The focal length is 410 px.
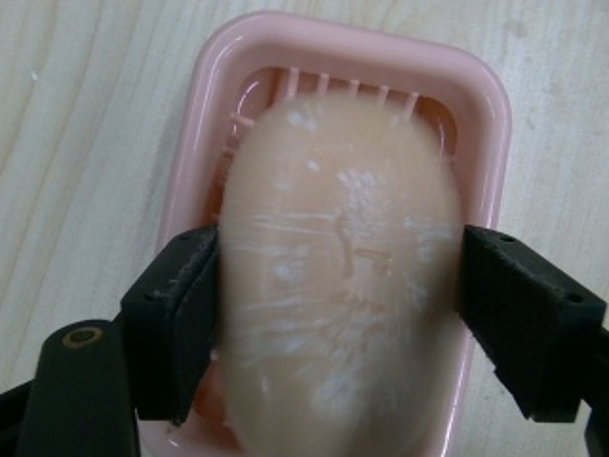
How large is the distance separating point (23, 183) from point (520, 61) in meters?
0.172

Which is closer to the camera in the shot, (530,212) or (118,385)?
(118,385)

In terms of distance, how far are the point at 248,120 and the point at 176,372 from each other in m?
0.073

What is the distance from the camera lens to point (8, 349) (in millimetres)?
135

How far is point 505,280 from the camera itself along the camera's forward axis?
0.079 metres

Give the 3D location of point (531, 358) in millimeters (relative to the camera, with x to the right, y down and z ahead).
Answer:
(40, 23, 72)

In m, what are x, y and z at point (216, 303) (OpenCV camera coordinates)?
(-0.018, 0.015, 0.084)

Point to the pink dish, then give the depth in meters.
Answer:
[490,122], 0.110 meters

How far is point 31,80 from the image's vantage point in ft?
0.446

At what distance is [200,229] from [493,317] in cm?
6.4

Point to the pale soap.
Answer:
[339,286]

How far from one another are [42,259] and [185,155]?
0.068 meters

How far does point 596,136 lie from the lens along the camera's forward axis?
14.1 cm

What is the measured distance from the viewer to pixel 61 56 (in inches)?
5.36

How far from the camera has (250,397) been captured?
7.7 centimetres

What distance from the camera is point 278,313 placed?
0.076m

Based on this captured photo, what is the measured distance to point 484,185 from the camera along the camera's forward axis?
0.112 metres

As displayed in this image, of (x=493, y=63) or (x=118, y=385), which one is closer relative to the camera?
(x=118, y=385)

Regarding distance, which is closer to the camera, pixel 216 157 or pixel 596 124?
pixel 216 157
